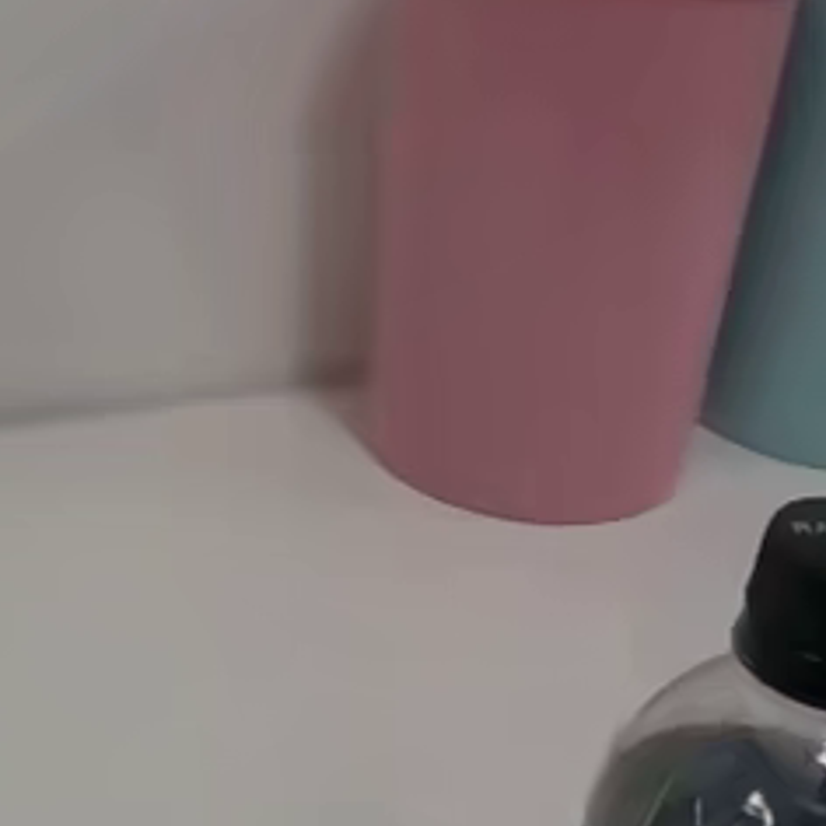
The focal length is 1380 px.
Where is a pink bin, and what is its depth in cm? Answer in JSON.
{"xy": [568, 162], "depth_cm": 51.1}
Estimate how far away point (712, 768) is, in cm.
22.5
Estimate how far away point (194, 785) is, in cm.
41.8
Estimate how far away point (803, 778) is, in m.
0.221
